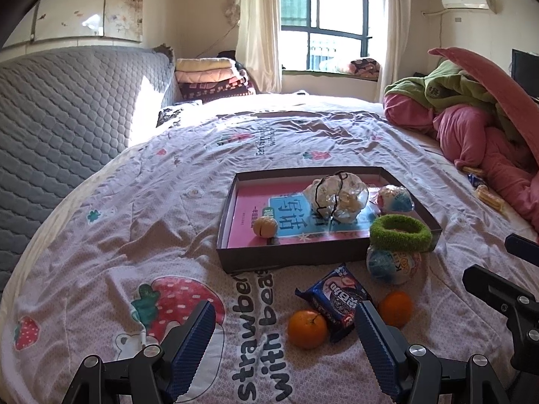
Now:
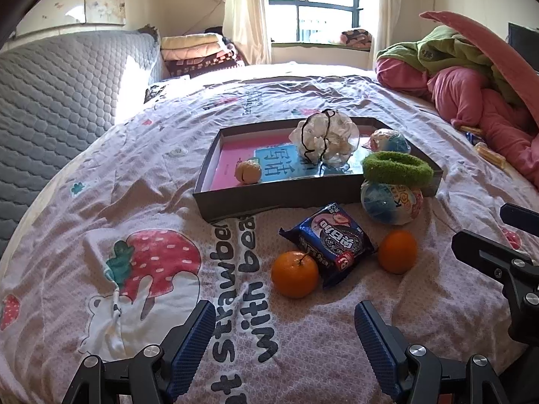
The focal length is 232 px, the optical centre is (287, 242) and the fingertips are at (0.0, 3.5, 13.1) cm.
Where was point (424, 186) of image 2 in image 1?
[423, 250]
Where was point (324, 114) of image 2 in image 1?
[337, 176]
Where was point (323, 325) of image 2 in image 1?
[329, 372]
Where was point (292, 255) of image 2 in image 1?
[306, 314]
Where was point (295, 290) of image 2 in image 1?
[307, 342]
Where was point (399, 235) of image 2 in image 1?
[397, 297]
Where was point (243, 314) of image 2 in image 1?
[263, 361]
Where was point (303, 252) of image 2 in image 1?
[315, 311]
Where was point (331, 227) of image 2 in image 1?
[340, 289]
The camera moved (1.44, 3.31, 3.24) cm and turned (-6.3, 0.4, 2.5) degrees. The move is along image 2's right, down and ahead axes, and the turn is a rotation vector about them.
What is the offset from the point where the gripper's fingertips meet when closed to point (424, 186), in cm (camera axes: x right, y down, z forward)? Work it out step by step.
Match in image 1: (423, 250)
Lens distortion: too large to triangulate
Depth by eye ~ 19.4 cm
Right of the camera ~ 13.4 cm
Down from the camera ~ -5.5 cm
From the fingertips = (right, down, depth) - fingertips = (13.4, -5.5, 19.4) - (0.0, 3.5, 13.1) = (13.4, -9.0, 6.3) cm
Would the fingertips close on that exact spot? no
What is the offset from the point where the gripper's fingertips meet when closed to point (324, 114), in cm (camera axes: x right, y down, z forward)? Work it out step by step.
Match in image 1: (337, 176)
Lens distortion: too large to triangulate
Depth by eye ~ 24.0 cm
Right of the camera ~ 4.3 cm
Down from the camera ~ -15.0 cm
From the fingertips = (right, down, depth) - fingertips = (4.3, -15.0, 24.0) - (0.0, 3.5, 13.1) = (4.3, -18.5, 10.9) cm
Would the fingertips close on that exact spot? no
